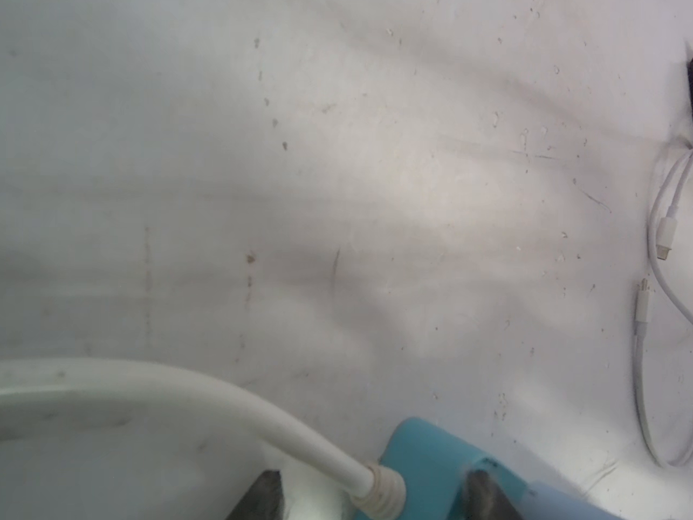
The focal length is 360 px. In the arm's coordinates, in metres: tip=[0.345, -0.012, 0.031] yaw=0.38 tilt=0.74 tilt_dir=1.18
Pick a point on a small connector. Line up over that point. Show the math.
Small connector: at (667, 225)
Where the gripper would land: (358, 475)
Error right in the image ≈ 0.225 m
Error up in the image ≈ 0.091 m
Image right, in the arm's axes = (cos(yaw), sin(yaw)) = (cos(0.38), sin(0.38)) = (0.929, 0.371)
Image up, in the arm's axes = (-sin(yaw), cos(yaw)) = (-0.371, 0.929)
Move = error right × image right + error up × image up = 0.225 × (0.929, 0.371) + 0.091 × (-0.371, 0.929) = (0.175, 0.168) m
Goal = tip + move = (0.345, -0.012) + (0.175, 0.168) = (0.520, 0.156) m
Distance to move = √(0.175² + 0.168²) = 0.243 m
Already lined up (within 0.02 m)? 0.243 ≥ 0.02, so no
